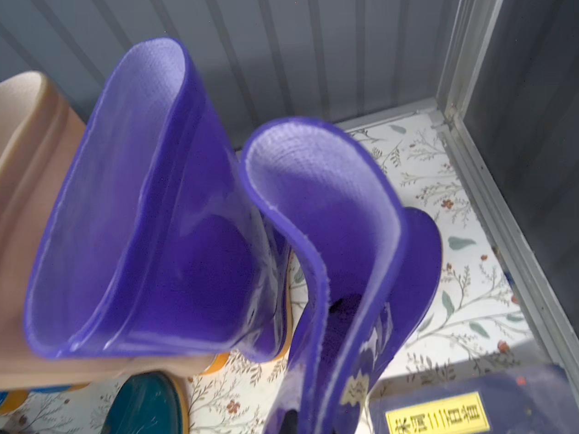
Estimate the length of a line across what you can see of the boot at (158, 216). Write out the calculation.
True size ≈ 16.6 cm
Edges: (156, 354), (162, 38)
Size in the image = √((162 - 156)² + (354 - 38)²) = 316 px
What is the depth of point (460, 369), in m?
0.328
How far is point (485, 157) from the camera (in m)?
0.467
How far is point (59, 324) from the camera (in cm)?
12.4
